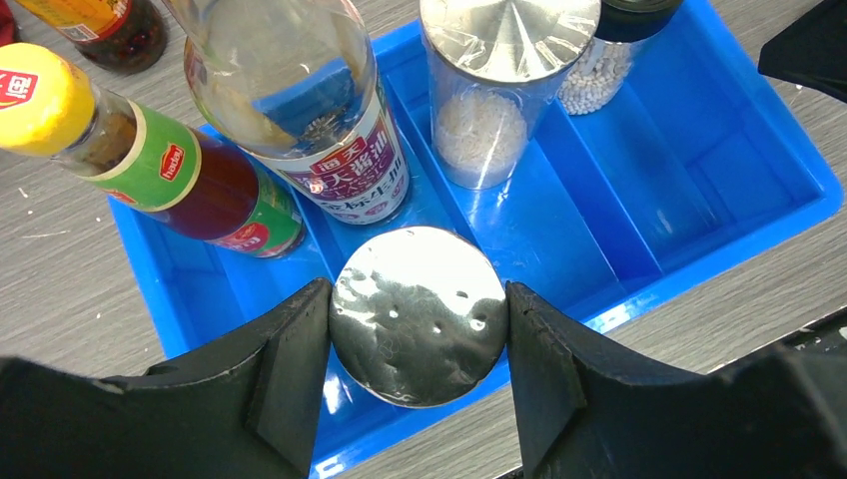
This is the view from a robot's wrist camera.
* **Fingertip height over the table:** 155 mm
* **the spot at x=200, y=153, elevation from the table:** 133 mm
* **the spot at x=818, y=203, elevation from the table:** 86 mm
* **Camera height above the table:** 305 mm
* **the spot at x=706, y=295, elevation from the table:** 0 mm
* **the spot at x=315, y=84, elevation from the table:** 183 mm
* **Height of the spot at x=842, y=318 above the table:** 0 mm
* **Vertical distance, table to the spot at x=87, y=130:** 182 mm
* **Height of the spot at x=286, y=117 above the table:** 179 mm
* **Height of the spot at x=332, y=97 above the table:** 177 mm
